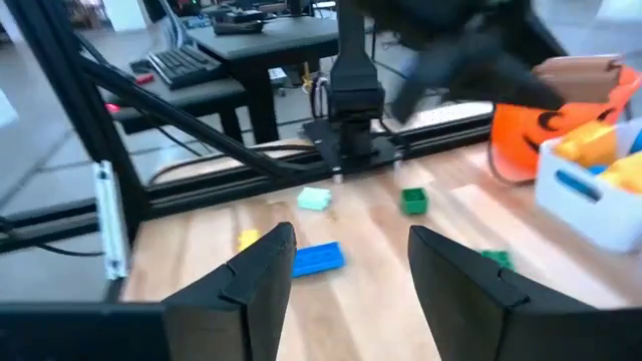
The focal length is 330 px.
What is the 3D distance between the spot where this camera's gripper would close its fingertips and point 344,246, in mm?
308

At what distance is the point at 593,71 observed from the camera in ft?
0.710

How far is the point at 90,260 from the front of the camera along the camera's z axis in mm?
432

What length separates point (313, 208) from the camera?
477mm

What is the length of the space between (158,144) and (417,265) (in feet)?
8.880

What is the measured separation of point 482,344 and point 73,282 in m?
0.490

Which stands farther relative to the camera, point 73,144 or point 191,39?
point 73,144

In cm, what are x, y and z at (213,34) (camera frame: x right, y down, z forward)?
(-34.9, -47.6, 105.1)

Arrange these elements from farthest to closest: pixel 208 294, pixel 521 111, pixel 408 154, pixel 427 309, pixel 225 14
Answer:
1. pixel 225 14
2. pixel 408 154
3. pixel 521 111
4. pixel 427 309
5. pixel 208 294

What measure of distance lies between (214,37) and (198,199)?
0.705m

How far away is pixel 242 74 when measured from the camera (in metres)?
0.826

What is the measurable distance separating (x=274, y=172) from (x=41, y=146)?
10.828ft

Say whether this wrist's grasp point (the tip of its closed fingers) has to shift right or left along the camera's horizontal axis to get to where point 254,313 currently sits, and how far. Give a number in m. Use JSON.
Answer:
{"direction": "left", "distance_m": 0.024}

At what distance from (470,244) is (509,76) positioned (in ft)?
0.769

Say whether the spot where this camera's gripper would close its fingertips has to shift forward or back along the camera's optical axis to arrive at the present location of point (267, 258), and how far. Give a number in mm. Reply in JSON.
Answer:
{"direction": "back", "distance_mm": 31}

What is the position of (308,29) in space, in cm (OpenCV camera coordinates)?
(-3.8, -45.2, 96.9)

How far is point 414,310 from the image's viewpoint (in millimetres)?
328

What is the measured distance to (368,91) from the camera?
478 millimetres

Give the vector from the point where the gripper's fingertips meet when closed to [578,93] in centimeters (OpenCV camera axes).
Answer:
(16.7, -7.9, 11.5)

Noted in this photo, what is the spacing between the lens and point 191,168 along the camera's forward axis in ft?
1.966

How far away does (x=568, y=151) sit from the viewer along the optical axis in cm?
41.1

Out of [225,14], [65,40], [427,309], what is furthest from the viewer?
[225,14]

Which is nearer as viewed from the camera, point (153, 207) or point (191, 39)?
point (153, 207)

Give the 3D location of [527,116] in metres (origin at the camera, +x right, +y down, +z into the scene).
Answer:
(0.295, -0.093, 0.466)

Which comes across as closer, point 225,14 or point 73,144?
point 225,14

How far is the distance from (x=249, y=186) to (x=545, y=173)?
41.3 centimetres

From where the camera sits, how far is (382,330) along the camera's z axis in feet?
1.023
